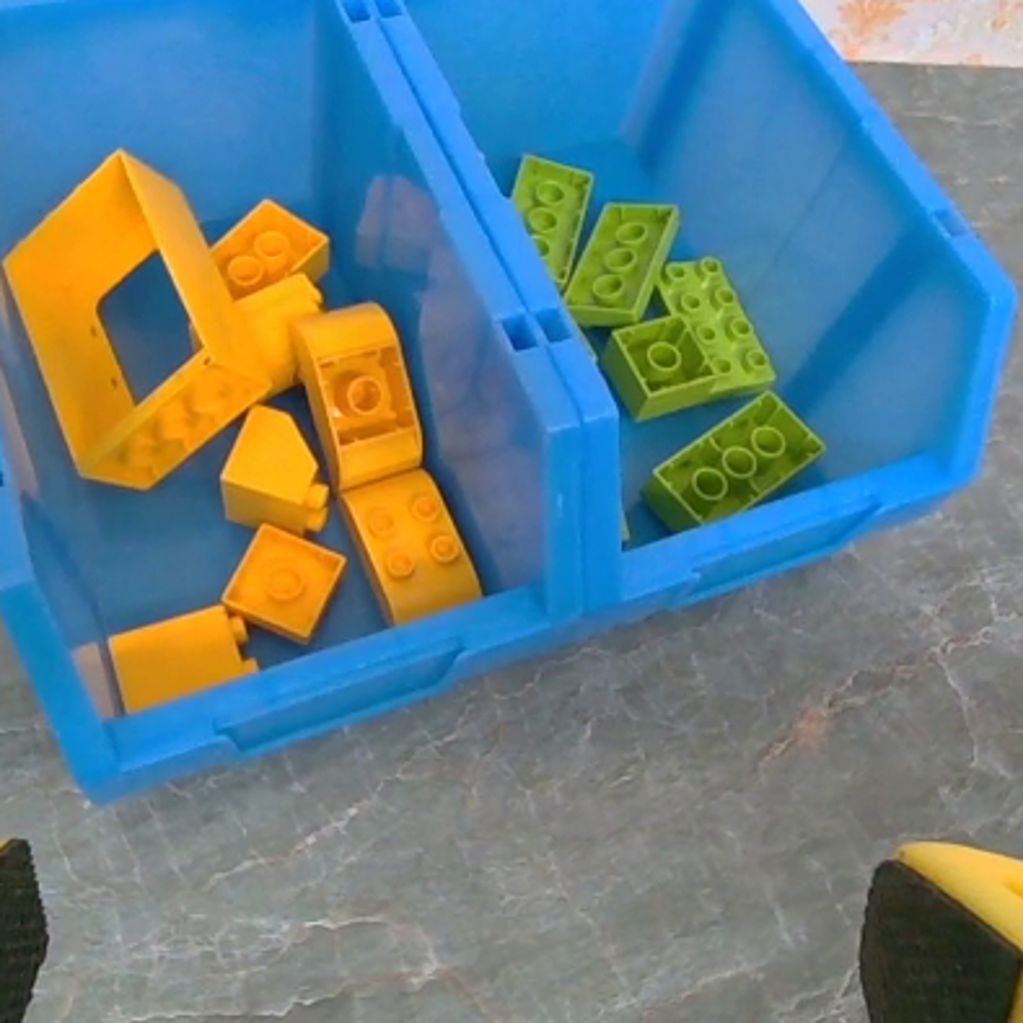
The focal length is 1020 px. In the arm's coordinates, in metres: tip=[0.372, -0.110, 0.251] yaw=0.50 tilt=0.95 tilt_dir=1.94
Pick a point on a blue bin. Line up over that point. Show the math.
Blue bin: at (369, 81)
Spot straight below the gripper: (329, 998)
Error right in the picture ≈ -0.004 m
Error up in the picture ≈ 0.259 m
Picture right, in the arm's axes = (cos(yaw), sin(yaw)) = (cos(0.50), sin(0.50)) = (0.878, 0.479)
Picture up, in the arm's axes = (-sin(yaw), cos(yaw)) = (-0.479, 0.878)
Move = error right × picture right + error up × picture up = -0.004 × (0.878, 0.479) + 0.259 × (-0.479, 0.878) = (-0.128, 0.225) m
New position = tip + move = (0.372, -0.110) + (-0.128, 0.225) = (0.244, 0.115) m
Distance to move = √((-0.128)² + 0.225²) = 0.259 m
Already lined up (within 0.02 m)? 0.259 ≥ 0.02, so no
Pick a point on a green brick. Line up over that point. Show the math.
Green brick: at (552, 192)
Spot straight below the gripper: (329, 998)
Error right in the picture ≈ 0.081 m
Error up in the picture ≈ 0.316 m
Picture right, in the arm's axes = (cos(yaw), sin(yaw)) = (cos(0.50), sin(0.50)) = (0.878, 0.479)
Picture up, in the arm's axes = (-sin(yaw), cos(yaw)) = (-0.479, 0.878)
Move = error right × picture right + error up × picture up = 0.081 × (0.878, 0.479) + 0.316 × (-0.479, 0.878) = (-0.080, 0.316) m
New position = tip + move = (0.372, -0.110) + (-0.080, 0.316) = (0.292, 0.206) m
Distance to move = √((-0.080)² + 0.316²) = 0.326 m
Already lined up (within 0.02 m)? 0.326 ≥ 0.02, so no
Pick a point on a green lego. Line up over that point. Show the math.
Green lego: at (760, 446)
Spot straight below the gripper: (329, 998)
Error right in the picture ≈ 0.154 m
Error up in the picture ≈ 0.190 m
Picture right, in the arm's axes = (cos(yaw), sin(yaw)) = (cos(0.50), sin(0.50)) = (0.878, 0.479)
Picture up, in the arm's axes = (-sin(yaw), cos(yaw)) = (-0.479, 0.878)
Move = error right × picture right + error up × picture up = 0.154 × (0.878, 0.479) + 0.190 × (-0.479, 0.878) = (0.044, 0.241) m
New position = tip + move = (0.372, -0.110) + (0.044, 0.241) = (0.416, 0.131) m
Distance to move = √(0.044² + 0.241²) = 0.245 m
Already lined up (within 0.02 m)? 0.245 ≥ 0.02, so no
